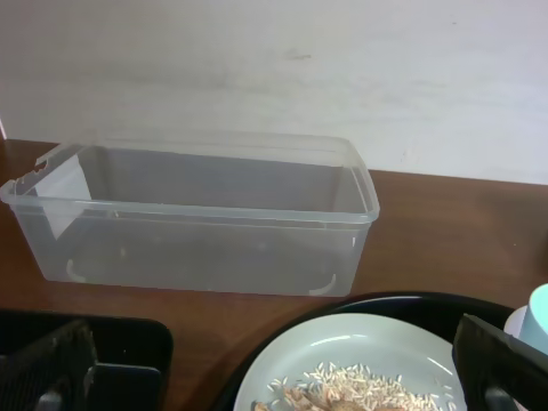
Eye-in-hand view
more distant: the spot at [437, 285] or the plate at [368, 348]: The spot at [437, 285].
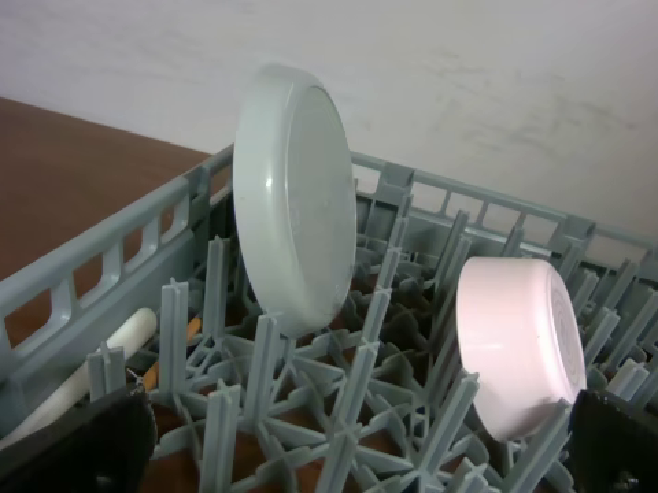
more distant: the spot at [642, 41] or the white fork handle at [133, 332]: The spot at [642, 41].
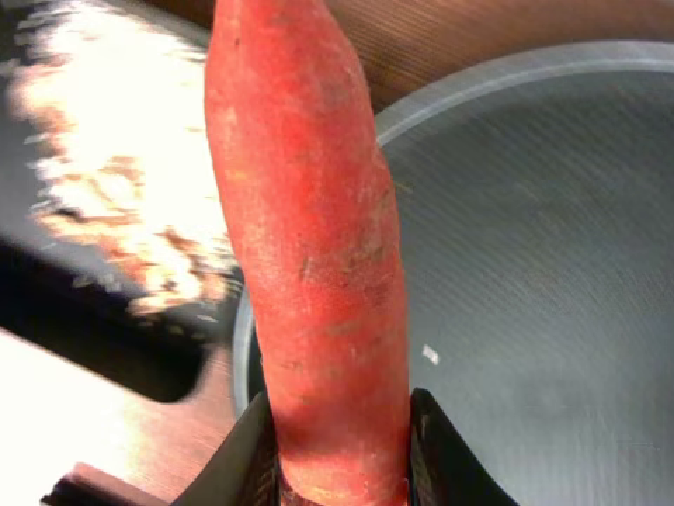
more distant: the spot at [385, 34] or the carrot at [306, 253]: The spot at [385, 34].
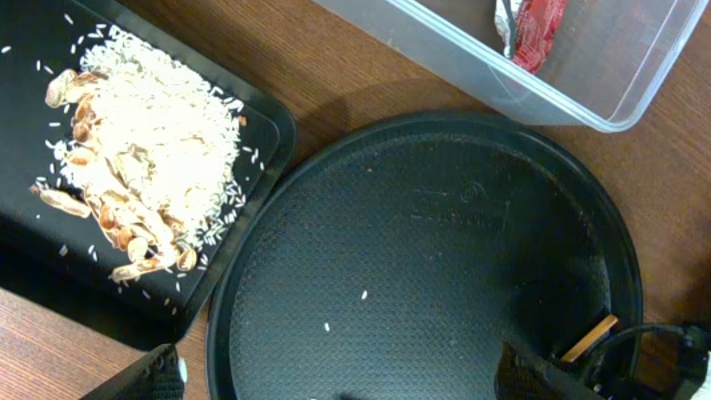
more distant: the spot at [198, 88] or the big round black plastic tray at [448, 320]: The big round black plastic tray at [448, 320].
